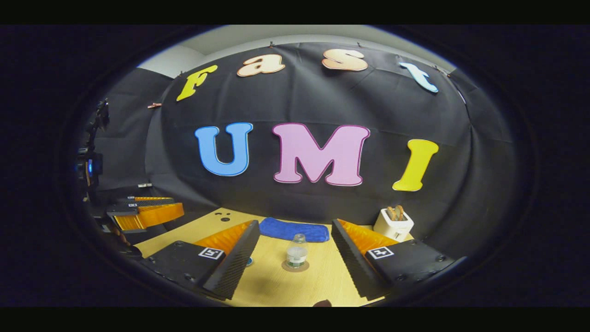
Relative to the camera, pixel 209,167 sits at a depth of 65.3 cm.
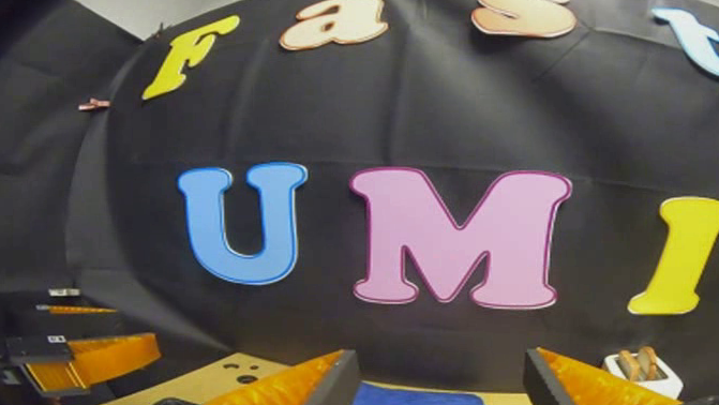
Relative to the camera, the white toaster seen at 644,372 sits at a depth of 33.4 cm.
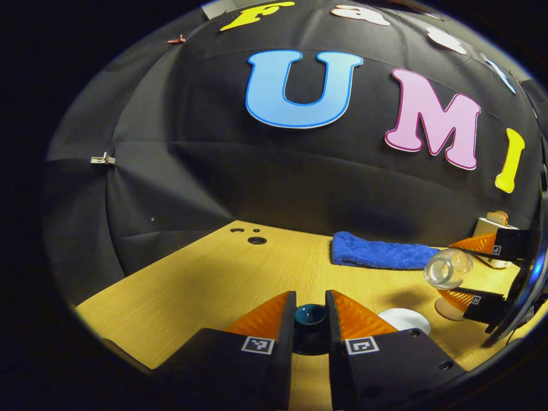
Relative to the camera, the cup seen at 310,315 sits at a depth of 10.8 cm.
